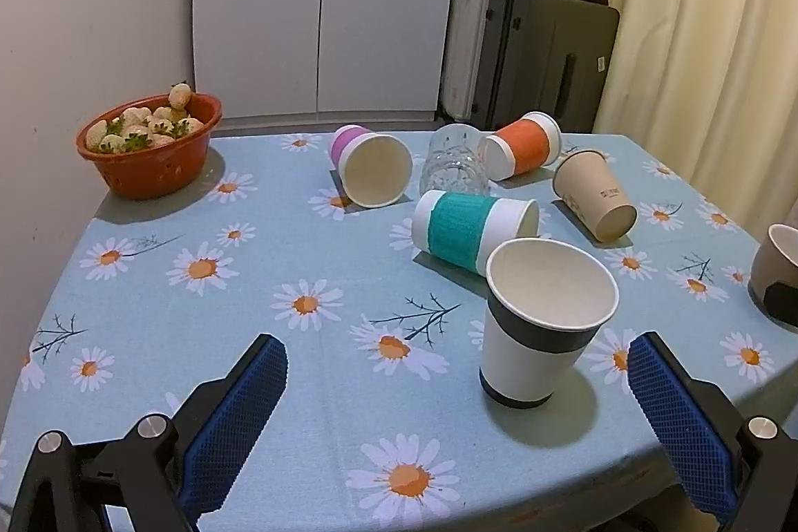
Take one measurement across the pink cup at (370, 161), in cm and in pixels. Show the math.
Actual size ≈ 7.7 cm
Opposite edges: (358, 207), (378, 133)
Size in the image = √((378 − 358)² + (207 − 133)²) = 77 px
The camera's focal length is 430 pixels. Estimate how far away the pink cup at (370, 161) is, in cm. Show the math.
Depth = focal length × actual size ÷ size in the image = 430 × 7.7 ÷ 77 = 43.0 cm
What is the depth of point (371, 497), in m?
0.19
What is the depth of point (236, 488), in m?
0.18
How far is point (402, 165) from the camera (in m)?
0.43
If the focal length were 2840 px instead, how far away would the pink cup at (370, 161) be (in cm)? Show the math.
Depth = focal length × actual size ÷ size in the image = 2840 × 7.7 ÷ 77 = 284.0 cm
